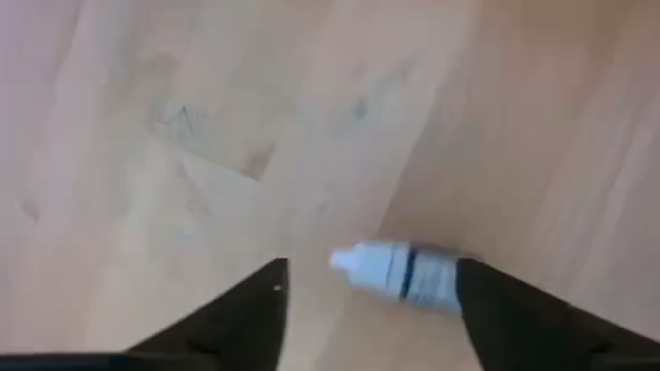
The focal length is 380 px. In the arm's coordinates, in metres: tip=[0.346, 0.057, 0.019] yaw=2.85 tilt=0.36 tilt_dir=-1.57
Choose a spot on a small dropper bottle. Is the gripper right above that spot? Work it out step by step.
Small dropper bottle: pixel (406, 275)
Where the gripper would land: (372, 261)
Gap right in the image ≈ 0.011 m
Gap up in the image ≈ -0.004 m
Image right, in the arm's axes = (cos(yaw), sin(yaw)) = (cos(2.85), sin(2.85)) = (-0.958, 0.287)
Image up, in the arm's axes = (-sin(yaw), cos(yaw)) = (-0.287, -0.958)
Move = gap right × image right + gap up × image up = 0.011 × (-0.958, 0.287) + (-0.004) × (-0.287, -0.958) = (-0.009, 0.007) m
Target = tip + move = (0.346, 0.057) + (-0.009, 0.007) = (0.337, 0.064) m
Length of the move = √((-0.009)² + 0.007²) = 0.011 m
Lined up (within 0.02 m)? 0.011 < 0.02, so yes
